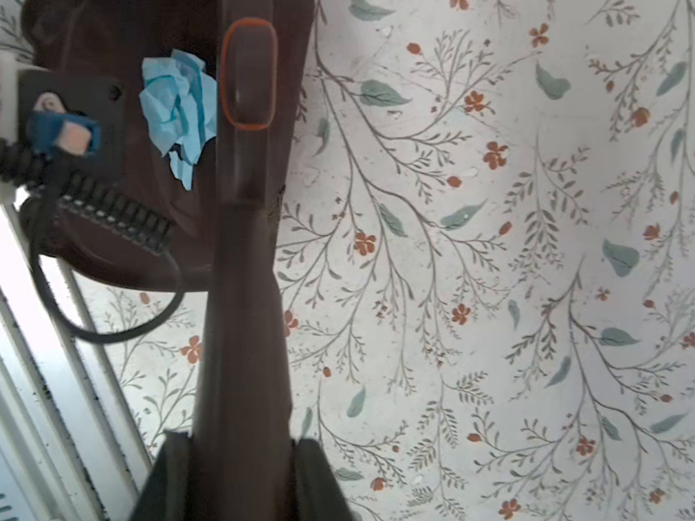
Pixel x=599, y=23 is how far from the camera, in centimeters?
30.2 cm.

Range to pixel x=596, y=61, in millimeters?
310 mm.

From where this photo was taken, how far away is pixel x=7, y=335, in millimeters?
265 mm.

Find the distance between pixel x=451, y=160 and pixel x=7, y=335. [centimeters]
30.5 cm.

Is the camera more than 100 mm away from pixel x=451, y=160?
Yes.

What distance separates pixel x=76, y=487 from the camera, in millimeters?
321 mm.

